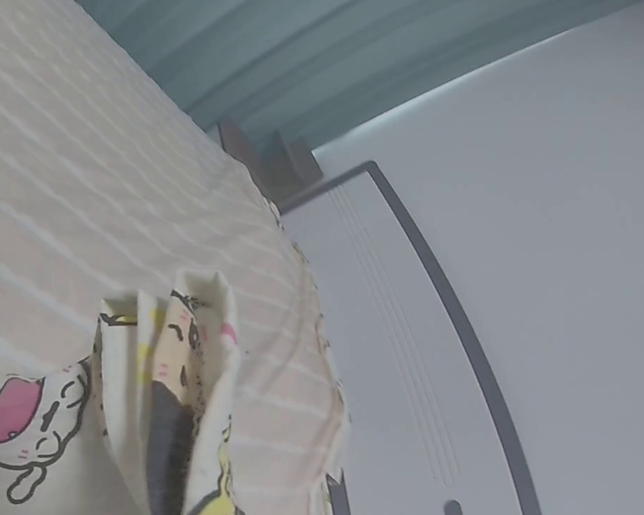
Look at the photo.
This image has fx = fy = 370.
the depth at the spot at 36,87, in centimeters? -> Around 45.4 centimeters.
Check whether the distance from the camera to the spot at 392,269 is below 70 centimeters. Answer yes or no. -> No.
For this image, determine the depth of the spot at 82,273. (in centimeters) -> The spot at 82,273 sits about 37.3 centimeters away.
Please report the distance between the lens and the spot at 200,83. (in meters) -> Estimated at 1.395 meters.
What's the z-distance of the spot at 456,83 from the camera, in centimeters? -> About 164.8 centimeters from the camera.
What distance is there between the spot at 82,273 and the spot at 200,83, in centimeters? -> Approximately 126.7 centimeters.
